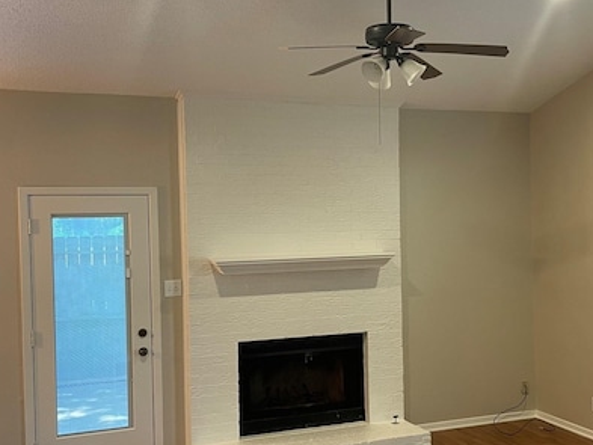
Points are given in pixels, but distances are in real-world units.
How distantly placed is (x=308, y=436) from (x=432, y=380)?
1274 millimetres

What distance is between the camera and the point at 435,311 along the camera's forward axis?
19.1 feet

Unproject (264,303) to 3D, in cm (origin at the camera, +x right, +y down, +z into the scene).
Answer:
(-24, 63, 524)

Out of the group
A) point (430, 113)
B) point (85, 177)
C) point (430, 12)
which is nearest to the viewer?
point (430, 12)

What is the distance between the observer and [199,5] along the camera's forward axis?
391 cm

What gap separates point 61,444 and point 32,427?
234mm

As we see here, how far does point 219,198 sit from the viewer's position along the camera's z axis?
5.14m

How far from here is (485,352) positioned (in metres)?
5.95

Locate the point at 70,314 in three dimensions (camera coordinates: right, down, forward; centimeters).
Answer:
(-161, 66, 492)

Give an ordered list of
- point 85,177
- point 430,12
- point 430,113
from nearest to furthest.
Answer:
point 430,12 < point 85,177 < point 430,113

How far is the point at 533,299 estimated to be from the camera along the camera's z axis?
6.12m

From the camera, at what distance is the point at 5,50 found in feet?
14.0

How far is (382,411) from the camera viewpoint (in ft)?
18.1

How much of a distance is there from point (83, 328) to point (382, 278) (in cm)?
234

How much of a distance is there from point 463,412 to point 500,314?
93 centimetres

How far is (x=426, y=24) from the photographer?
426 cm

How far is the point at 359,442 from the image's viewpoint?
5.04 meters

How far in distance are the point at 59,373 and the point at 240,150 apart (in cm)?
208

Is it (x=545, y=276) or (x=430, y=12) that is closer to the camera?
(x=430, y=12)

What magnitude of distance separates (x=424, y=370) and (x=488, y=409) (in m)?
0.75

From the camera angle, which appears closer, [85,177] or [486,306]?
[85,177]

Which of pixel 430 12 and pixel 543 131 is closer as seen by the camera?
pixel 430 12

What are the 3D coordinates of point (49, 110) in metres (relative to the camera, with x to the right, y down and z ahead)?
(-1.73, -0.78, 4.90)
